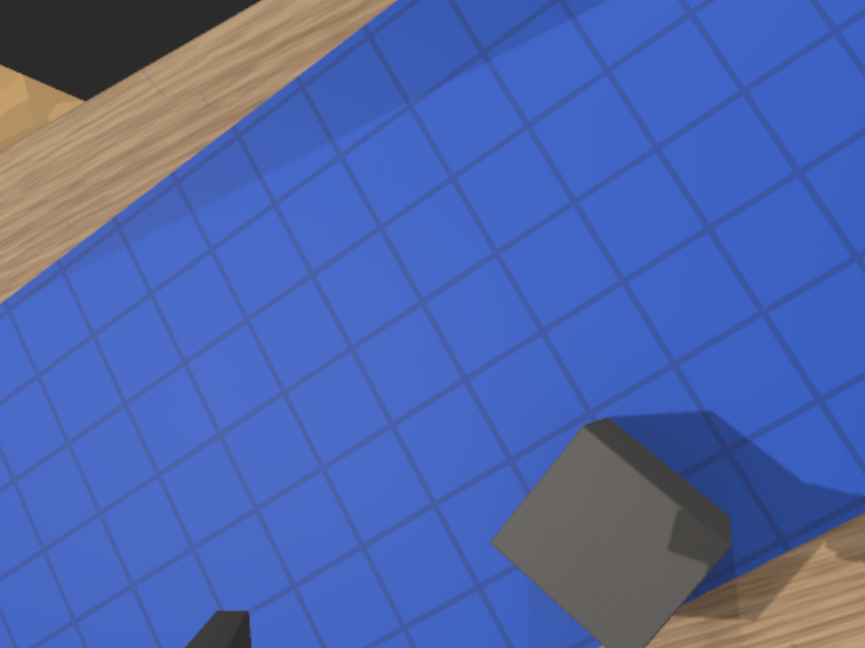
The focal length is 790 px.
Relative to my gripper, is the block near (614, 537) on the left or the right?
right
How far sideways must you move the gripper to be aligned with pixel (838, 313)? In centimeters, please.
8.2 centimeters to the right
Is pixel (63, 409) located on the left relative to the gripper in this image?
yep
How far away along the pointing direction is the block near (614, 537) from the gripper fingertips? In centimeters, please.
7.2 centimeters
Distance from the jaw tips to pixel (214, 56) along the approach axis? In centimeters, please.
19.3 centimeters
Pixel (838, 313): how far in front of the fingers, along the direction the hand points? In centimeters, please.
11.5 centimeters
